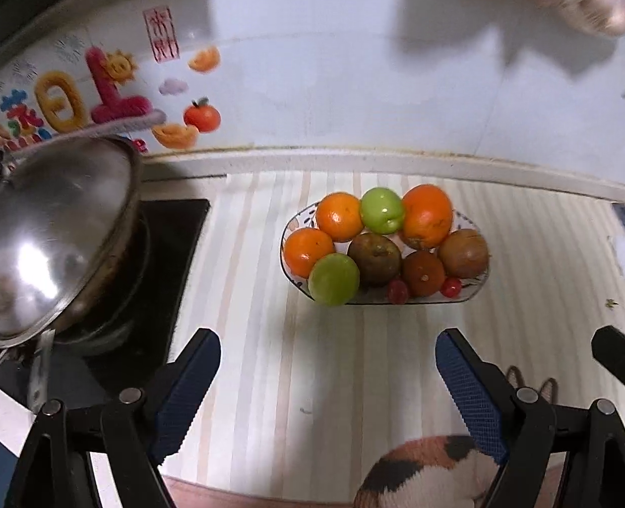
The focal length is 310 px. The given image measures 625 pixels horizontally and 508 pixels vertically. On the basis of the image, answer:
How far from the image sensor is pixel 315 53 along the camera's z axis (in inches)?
13.13

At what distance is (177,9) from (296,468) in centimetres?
55.4

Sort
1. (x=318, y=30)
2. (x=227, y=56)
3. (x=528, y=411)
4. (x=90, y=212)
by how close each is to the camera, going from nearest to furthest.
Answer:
(x=528, y=411) < (x=90, y=212) < (x=318, y=30) < (x=227, y=56)

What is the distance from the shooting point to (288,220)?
44.7 centimetres

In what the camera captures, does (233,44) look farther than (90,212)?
Yes

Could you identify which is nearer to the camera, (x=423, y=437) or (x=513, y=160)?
(x=423, y=437)

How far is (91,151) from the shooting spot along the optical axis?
0.987 ft

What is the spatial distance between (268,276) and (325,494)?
0.906 feet

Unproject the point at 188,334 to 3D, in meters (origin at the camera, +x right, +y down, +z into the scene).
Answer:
(-0.156, 0.102, 0.356)

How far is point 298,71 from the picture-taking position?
359mm

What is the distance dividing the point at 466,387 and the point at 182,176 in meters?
0.542

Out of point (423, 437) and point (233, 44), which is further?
point (233, 44)

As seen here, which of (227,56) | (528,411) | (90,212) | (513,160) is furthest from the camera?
(513,160)

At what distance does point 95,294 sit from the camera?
26.1 cm

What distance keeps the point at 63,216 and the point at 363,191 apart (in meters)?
0.420

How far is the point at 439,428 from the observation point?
0.282 meters

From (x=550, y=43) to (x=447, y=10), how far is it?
16.4 cm

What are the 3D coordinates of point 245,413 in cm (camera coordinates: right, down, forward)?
(-7.5, 17.6, 30.4)

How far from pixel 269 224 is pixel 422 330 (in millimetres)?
256

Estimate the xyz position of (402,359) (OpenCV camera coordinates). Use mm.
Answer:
(103, 122, 331)

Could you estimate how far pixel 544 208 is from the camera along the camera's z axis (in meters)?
0.445

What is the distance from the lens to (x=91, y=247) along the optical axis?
0.247m

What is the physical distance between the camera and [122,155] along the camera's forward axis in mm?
312
